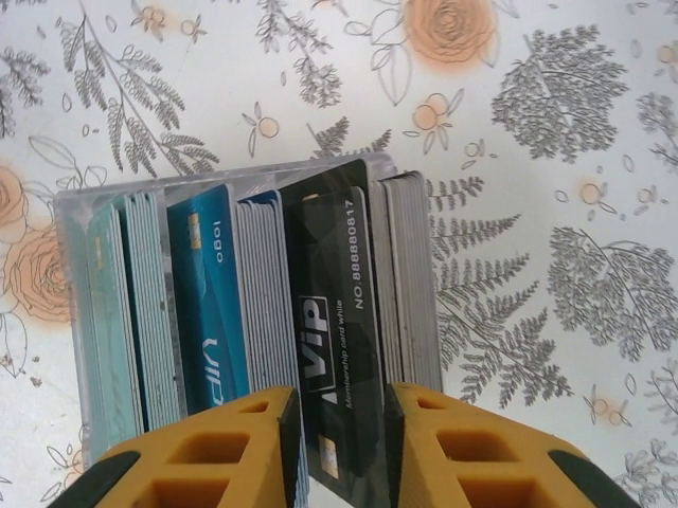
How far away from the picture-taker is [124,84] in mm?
169

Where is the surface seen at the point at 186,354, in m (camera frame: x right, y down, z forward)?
(-0.049, 0.032, 0.133)

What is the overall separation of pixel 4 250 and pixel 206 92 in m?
0.10

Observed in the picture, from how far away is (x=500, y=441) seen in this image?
0.221 feet

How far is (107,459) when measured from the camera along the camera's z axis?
0.06m

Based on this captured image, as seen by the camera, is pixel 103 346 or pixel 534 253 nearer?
pixel 103 346

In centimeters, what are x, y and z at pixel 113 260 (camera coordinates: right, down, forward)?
(-6.5, 0.2, 12.0)

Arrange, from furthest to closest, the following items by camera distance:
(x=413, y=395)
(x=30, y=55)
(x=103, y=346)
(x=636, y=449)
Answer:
(x=636, y=449) → (x=30, y=55) → (x=103, y=346) → (x=413, y=395)

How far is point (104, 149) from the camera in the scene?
0.554ft

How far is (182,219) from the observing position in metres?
0.13

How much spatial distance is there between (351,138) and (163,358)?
0.11 m

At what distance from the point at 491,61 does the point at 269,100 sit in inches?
3.84

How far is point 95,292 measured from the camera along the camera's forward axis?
0.452ft

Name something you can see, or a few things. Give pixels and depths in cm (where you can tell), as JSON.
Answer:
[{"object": "black card marked VIP", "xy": [339, 307], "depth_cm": 10.9}, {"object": "blue card", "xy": [207, 307], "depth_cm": 12.3}, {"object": "clear plastic box", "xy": [73, 307]}]

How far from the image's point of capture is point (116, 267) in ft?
0.39

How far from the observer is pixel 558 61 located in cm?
18.3

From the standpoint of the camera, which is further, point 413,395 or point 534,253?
point 534,253

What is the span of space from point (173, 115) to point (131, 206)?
6.8cm
